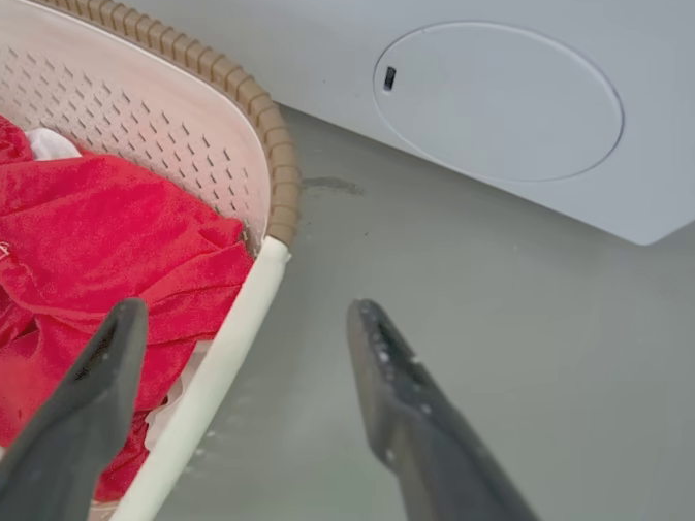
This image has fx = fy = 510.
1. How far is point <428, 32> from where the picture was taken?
It's about 25 cm away.
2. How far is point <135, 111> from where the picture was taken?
It's about 26 cm away.
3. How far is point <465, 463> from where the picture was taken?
It's about 7 cm away.
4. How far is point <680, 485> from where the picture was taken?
It's about 32 cm away.
